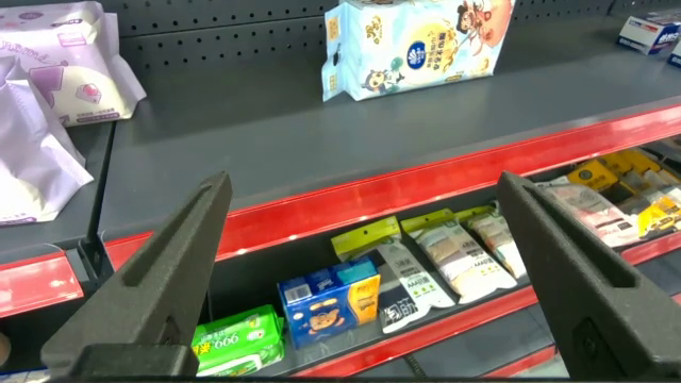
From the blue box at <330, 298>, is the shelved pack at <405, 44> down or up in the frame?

Up.

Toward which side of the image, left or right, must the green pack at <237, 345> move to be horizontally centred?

Right.

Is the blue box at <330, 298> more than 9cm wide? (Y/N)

Y.

